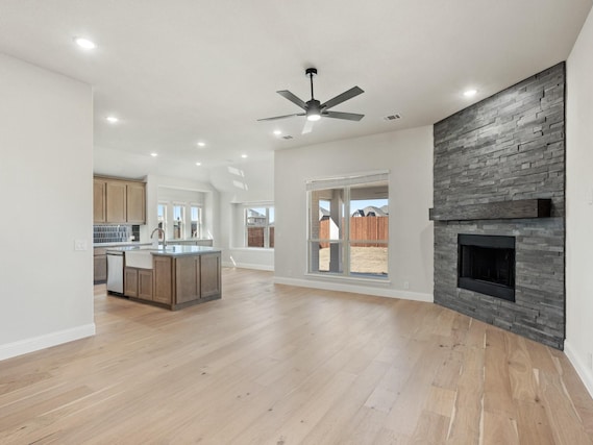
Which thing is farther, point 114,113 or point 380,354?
point 114,113

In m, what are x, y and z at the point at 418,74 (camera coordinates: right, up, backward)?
(1.34, 1.63, -3.66)

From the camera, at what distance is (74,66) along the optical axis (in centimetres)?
338

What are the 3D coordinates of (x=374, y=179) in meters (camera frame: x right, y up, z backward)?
(1.44, 0.79, -6.13)

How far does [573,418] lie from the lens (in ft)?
7.34

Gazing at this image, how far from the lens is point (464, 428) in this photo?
82.7 inches

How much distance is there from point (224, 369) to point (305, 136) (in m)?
4.42

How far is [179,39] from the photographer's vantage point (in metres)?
2.93

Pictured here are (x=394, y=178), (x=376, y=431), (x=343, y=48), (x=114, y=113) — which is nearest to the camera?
(x=376, y=431)

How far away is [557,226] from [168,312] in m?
4.98

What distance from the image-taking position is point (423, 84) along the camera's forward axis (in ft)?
12.9

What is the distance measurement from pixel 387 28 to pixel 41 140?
352cm

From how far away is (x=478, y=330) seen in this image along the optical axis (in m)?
4.06

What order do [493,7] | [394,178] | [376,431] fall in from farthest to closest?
[394,178]
[493,7]
[376,431]

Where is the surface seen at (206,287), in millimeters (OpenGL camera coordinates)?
(-1484, -1068, -5464)

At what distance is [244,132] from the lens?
5893 mm

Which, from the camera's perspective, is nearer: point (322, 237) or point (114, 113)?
point (114, 113)

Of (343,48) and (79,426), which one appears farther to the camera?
(343,48)

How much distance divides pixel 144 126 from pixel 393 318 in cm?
489

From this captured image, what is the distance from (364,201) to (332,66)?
3.30 meters

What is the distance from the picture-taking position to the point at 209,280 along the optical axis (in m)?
5.53

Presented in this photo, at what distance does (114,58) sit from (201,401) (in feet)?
10.6

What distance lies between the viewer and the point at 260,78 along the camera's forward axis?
146 inches
